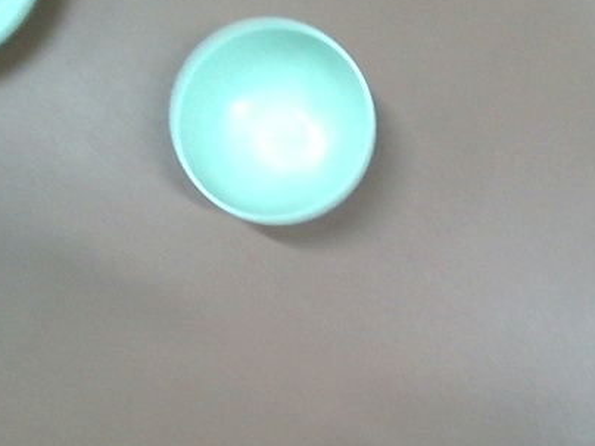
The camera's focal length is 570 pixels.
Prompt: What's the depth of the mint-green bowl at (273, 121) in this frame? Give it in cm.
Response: 43.8 cm.

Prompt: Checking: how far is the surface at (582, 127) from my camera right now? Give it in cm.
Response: 44.0 cm.

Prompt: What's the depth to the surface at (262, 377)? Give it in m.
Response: 0.434 m.

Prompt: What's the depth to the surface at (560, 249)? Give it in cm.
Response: 43.4 cm.

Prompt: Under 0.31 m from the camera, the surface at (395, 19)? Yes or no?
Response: No.

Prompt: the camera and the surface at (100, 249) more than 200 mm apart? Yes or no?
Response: Yes.

